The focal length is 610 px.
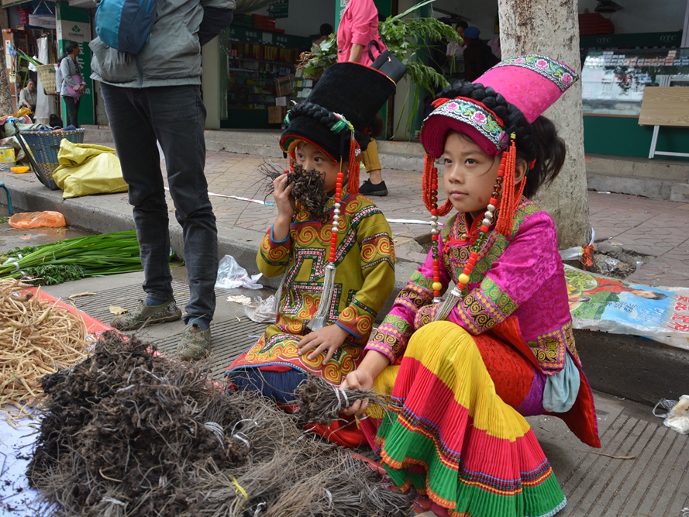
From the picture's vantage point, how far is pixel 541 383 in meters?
1.92

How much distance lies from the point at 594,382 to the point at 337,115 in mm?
1626

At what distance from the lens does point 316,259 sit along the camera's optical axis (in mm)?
2375

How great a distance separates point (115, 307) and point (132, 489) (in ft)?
7.24

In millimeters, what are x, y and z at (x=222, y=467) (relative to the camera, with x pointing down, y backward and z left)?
(576, -1687, 338)

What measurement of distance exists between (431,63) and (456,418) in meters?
9.28

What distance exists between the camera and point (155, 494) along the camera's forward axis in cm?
154

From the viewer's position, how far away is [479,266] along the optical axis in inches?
77.5

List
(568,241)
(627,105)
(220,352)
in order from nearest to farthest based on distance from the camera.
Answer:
(220,352), (568,241), (627,105)

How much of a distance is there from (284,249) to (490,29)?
9.33 metres

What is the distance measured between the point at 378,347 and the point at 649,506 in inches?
37.6

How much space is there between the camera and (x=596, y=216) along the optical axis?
5.38 m

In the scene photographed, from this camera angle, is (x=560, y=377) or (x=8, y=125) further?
(x=8, y=125)

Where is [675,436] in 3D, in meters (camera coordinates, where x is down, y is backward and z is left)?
(0.66, -2.26, -1.24)

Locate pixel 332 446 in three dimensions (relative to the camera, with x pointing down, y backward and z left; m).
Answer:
(0.60, -1.96, 0.04)

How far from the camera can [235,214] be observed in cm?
525

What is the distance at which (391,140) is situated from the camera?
9.50 meters

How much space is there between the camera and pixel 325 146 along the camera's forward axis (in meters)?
2.25

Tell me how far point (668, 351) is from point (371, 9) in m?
3.97

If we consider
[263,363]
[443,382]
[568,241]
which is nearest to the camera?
[443,382]

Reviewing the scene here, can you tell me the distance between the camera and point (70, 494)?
1.62 meters

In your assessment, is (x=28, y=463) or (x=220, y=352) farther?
(x=220, y=352)
